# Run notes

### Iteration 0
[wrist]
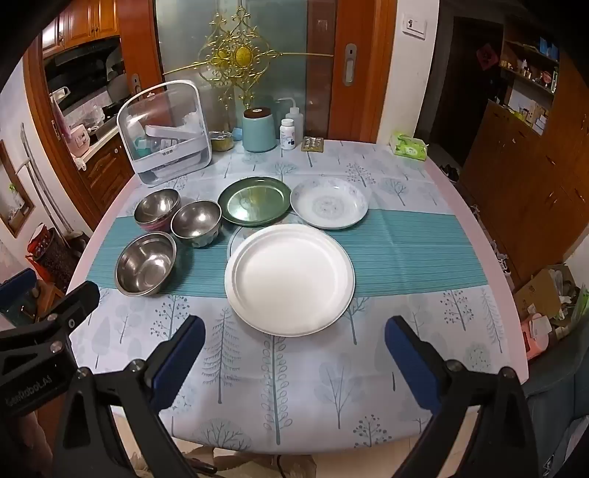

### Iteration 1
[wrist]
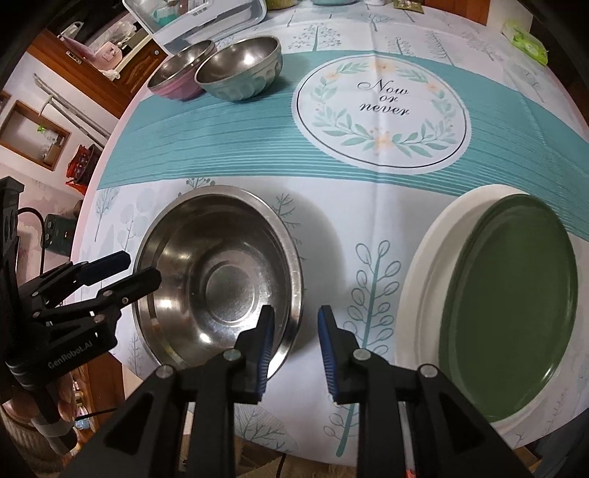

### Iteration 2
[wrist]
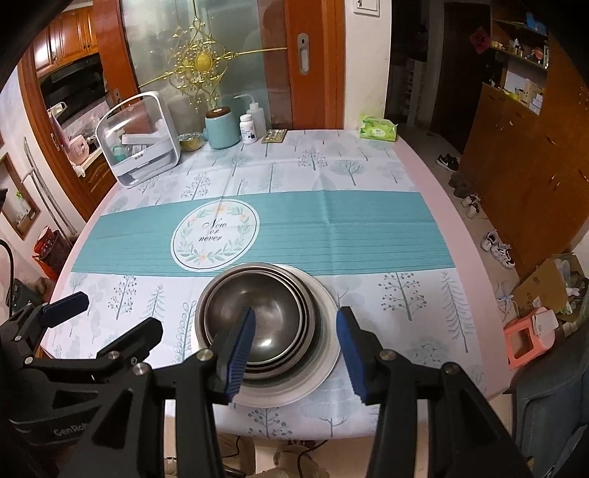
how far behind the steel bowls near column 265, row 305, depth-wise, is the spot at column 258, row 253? 15 cm.
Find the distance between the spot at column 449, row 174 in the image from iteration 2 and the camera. 178 cm.
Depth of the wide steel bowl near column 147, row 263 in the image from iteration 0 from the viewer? 40 cm.
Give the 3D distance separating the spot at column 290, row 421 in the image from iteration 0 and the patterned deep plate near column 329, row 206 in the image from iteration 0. 44 cm.
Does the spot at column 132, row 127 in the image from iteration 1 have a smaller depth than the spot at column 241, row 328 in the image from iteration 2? Nope.
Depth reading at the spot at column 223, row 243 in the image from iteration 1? 18 cm.
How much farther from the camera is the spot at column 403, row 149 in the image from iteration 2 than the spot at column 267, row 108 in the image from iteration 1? 42 cm.
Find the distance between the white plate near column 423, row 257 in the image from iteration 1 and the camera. 14 cm.
